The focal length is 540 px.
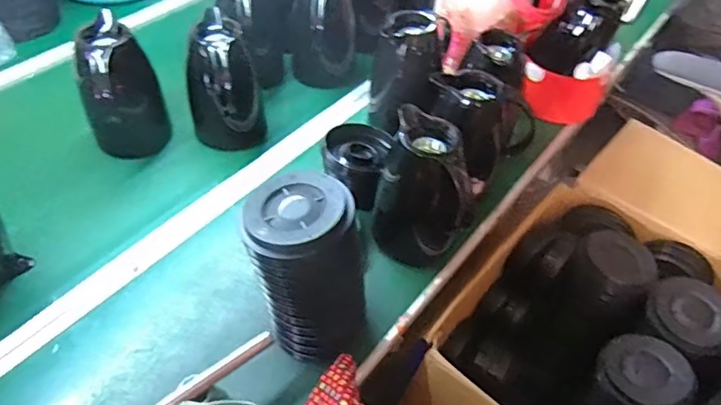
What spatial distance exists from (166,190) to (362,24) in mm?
531

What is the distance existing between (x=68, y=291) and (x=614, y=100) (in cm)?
139.0

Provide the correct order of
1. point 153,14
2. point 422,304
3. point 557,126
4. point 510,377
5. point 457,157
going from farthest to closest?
point 153,14 → point 557,126 → point 510,377 → point 422,304 → point 457,157

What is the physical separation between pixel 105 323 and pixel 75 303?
5.4cm

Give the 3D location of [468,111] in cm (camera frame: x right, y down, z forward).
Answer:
(15.4, -13.1, 76.7)

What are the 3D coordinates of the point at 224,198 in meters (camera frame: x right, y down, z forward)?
(-0.218, -0.007, 0.862)

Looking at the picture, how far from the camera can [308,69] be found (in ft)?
3.43

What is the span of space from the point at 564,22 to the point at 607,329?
541 mm

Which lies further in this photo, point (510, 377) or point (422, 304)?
point (510, 377)

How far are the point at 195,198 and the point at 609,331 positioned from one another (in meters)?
0.69

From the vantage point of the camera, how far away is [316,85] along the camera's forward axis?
107.4 cm

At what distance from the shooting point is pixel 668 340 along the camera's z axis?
799 mm

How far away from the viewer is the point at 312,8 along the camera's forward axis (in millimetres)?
934

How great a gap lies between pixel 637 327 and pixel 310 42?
0.74m

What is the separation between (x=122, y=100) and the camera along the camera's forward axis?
875mm

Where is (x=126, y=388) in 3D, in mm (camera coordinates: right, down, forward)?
(-283, 225, 649)

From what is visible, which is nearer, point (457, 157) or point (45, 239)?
point (457, 157)

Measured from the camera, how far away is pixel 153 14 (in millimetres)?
1175

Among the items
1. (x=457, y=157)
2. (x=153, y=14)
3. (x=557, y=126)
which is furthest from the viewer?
(x=153, y=14)

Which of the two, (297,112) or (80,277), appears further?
(297,112)

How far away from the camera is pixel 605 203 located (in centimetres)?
95.4

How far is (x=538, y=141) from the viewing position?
3.420 ft

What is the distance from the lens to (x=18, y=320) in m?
0.69
